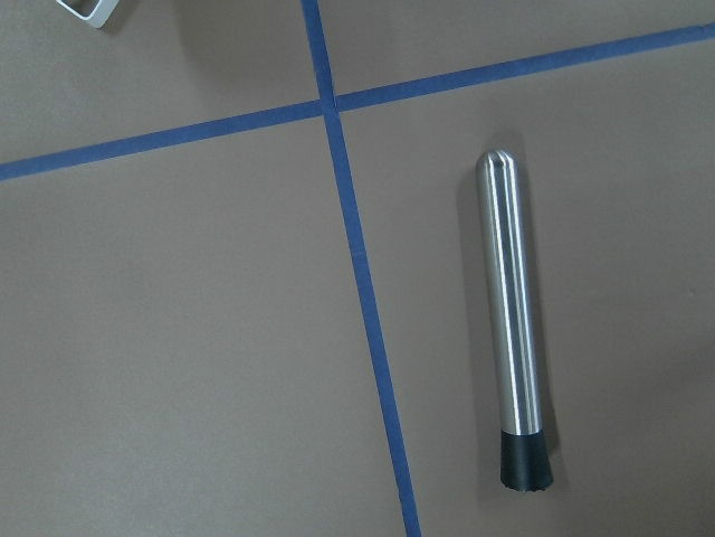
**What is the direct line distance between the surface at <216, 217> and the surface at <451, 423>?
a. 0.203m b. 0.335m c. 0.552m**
a

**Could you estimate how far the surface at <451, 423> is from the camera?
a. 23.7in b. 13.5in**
b

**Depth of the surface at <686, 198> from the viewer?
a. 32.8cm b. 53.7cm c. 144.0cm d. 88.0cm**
a

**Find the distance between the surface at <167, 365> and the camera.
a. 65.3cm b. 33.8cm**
b

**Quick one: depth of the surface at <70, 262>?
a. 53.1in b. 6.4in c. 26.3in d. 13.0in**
d

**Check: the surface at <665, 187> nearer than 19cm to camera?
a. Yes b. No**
b

